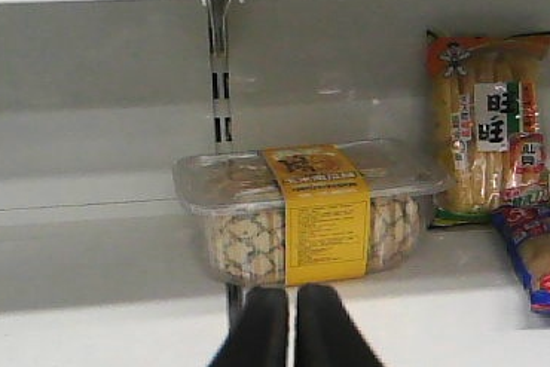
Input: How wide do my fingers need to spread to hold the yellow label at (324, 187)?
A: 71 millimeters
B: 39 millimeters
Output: A
